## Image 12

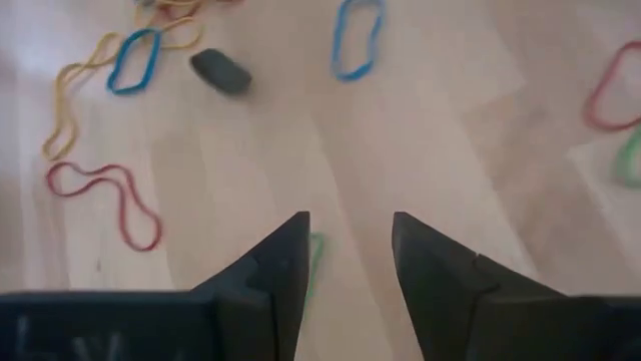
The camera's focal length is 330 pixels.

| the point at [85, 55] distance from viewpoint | 32 centimeters |
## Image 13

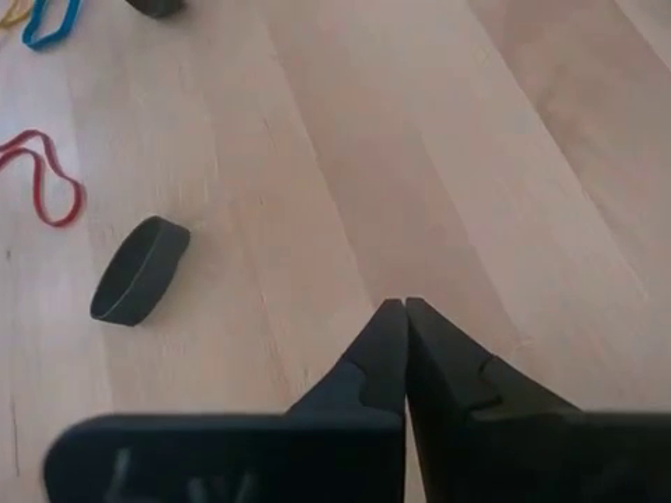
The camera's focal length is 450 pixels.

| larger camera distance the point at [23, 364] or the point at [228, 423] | the point at [23, 364] |
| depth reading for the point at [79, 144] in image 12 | 29 centimeters |
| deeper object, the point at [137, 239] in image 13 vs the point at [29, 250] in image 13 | the point at [29, 250] in image 13 |
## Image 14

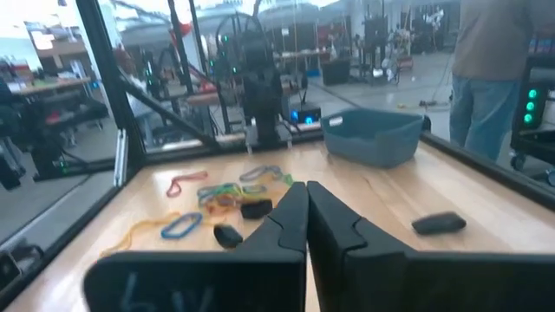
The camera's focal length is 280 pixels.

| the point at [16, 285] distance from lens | 36 centimeters |
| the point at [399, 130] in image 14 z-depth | 52 centimeters |
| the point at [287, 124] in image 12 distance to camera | 25 centimeters |
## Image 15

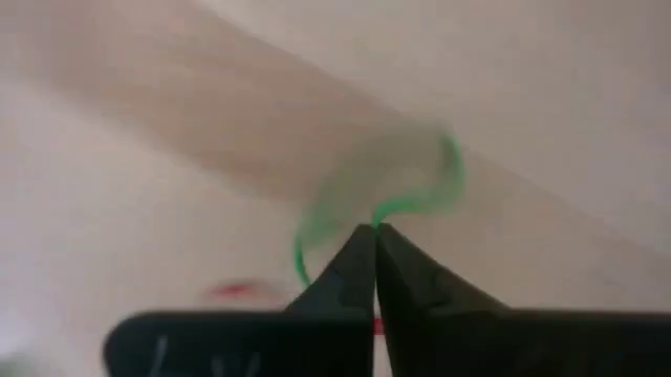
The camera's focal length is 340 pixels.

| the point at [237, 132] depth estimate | 12 centimeters |
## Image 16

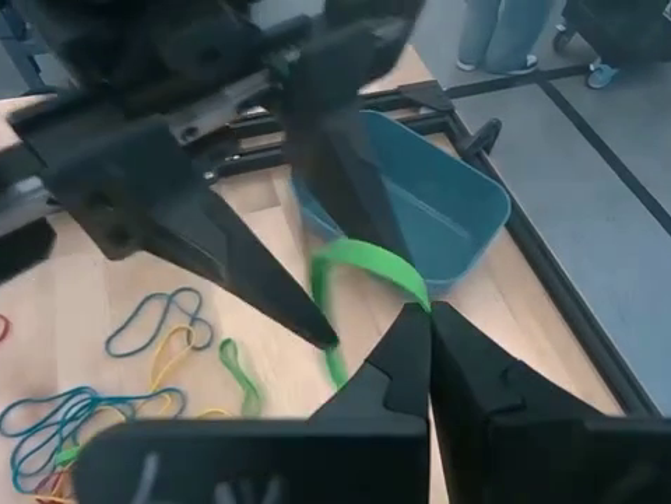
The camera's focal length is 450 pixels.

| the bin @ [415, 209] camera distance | 53 centimeters |
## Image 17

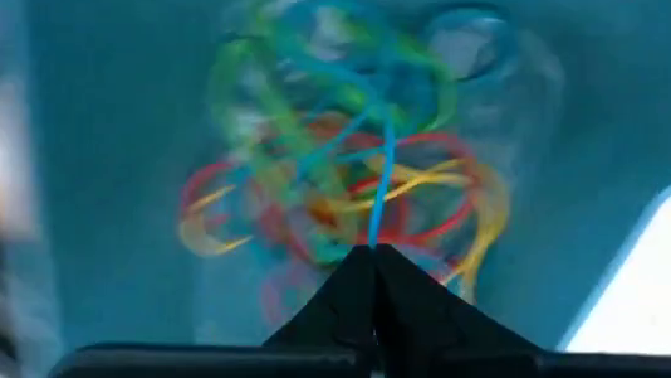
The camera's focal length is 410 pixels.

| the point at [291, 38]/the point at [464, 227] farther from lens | the point at [464, 227] |
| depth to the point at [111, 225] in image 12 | 27 centimeters |
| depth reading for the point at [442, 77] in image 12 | 23 centimeters |
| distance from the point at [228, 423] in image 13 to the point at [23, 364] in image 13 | 28 centimeters |
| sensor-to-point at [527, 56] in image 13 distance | 19 centimeters |
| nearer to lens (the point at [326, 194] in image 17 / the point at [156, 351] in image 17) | the point at [156, 351] in image 17 |
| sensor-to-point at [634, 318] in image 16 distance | 138 centimeters |
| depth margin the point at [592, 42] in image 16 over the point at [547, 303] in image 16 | 147 centimeters |
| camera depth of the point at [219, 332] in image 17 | 19 centimeters |
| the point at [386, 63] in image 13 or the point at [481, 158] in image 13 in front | the point at [481, 158] in image 13 |
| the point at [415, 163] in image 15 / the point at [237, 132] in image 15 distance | 6 centimeters |
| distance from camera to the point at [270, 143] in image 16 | 55 centimeters |
